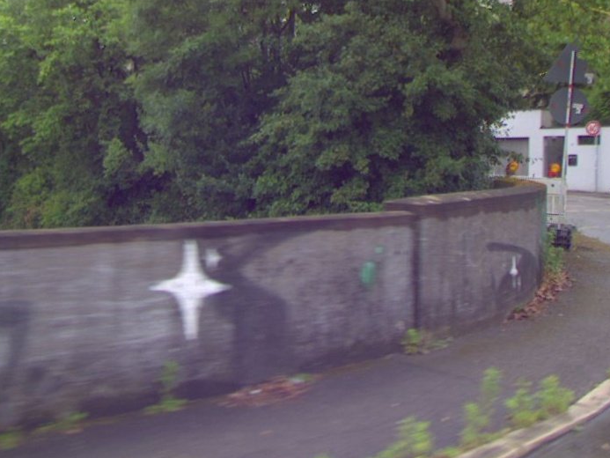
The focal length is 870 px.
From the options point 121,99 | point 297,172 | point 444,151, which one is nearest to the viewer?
point 444,151

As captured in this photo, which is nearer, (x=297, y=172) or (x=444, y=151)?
(x=444, y=151)

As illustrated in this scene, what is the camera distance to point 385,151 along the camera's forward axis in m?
15.4

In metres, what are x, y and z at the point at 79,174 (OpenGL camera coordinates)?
(-7.99, 1.80, -30.14)

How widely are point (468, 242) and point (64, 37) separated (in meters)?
19.9

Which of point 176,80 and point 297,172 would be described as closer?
point 297,172

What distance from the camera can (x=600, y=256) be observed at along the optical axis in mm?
13475

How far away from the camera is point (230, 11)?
59.8ft

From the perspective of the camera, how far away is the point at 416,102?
616 inches

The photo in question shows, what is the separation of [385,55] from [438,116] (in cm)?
139

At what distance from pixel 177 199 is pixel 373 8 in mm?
11657

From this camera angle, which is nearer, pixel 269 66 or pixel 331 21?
pixel 331 21

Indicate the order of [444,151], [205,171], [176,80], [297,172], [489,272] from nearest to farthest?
[489,272] → [444,151] → [297,172] → [205,171] → [176,80]

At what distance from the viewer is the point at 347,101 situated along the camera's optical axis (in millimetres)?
15315

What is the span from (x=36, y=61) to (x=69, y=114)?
2888 millimetres

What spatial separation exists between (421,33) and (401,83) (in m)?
1.10

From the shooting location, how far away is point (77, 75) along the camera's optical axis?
1074 inches

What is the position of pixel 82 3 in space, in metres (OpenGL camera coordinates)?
(-7.46, 7.24, -28.17)

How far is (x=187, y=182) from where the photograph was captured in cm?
2045

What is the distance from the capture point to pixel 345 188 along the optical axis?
625 inches

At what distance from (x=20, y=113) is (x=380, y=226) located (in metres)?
24.6

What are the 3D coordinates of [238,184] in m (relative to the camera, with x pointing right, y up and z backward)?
(-1.46, 0.91, -18.76)

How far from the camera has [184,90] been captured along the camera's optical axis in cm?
1968
